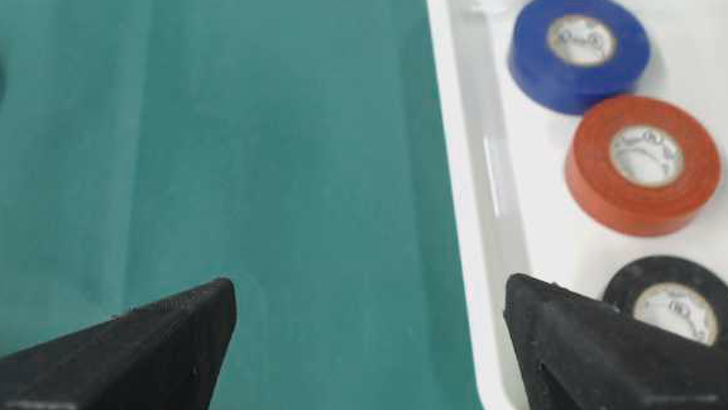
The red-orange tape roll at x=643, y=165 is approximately 3 inches in width.
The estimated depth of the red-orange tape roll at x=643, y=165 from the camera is 16 inches.
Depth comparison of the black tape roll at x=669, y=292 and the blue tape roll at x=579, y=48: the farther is the blue tape roll.
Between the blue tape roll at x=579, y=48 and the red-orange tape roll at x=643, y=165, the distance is 3 inches.
